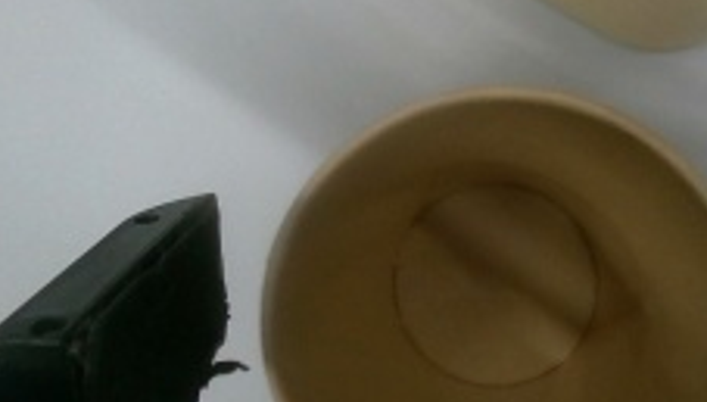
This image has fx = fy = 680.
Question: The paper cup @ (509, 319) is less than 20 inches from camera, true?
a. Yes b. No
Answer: a

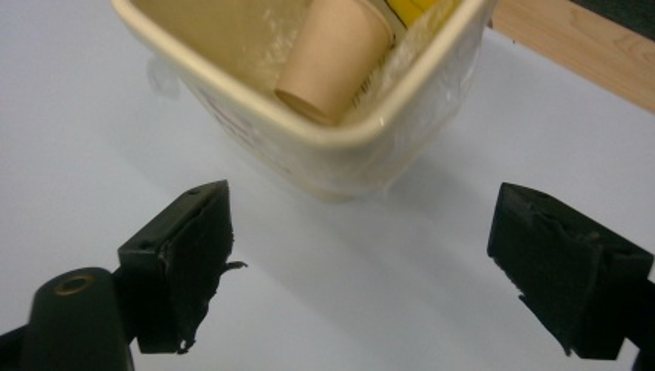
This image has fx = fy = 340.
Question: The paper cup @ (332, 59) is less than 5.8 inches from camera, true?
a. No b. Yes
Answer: a

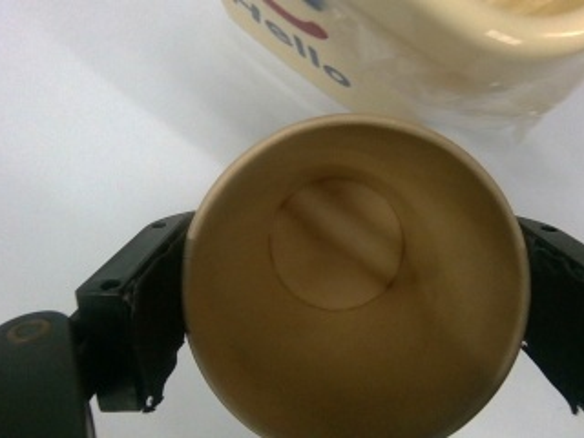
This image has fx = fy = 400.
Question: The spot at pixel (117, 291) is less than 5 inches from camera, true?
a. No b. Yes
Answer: b

